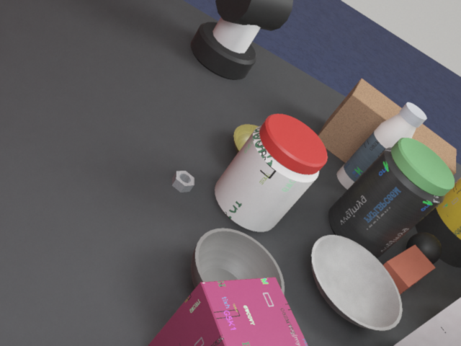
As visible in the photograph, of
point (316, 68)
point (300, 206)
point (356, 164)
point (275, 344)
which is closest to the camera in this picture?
point (275, 344)

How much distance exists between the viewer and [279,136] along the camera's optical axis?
1.560 ft

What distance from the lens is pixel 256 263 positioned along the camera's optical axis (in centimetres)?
46.7

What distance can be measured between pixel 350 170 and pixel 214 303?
40.3 centimetres

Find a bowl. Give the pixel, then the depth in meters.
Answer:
[355, 283], 0.547 meters

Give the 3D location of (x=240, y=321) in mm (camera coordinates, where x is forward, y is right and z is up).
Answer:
(316, 6, -90)

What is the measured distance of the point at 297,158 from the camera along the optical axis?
46.5cm

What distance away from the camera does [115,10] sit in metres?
0.701

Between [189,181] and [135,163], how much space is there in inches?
2.22

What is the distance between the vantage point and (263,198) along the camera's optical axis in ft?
1.610

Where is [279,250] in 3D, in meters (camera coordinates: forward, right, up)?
(0.528, 0.049, -0.078)

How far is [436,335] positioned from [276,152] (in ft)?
0.642

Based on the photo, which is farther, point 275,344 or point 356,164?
point 356,164

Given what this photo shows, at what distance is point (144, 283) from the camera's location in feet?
1.364

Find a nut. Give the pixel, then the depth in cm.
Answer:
[183, 181], 52.6 cm

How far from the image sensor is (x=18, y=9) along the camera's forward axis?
58.8cm

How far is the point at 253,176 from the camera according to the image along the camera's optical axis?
0.485m

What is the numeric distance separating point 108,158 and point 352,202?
26.5 centimetres

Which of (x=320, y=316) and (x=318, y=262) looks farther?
(x=318, y=262)
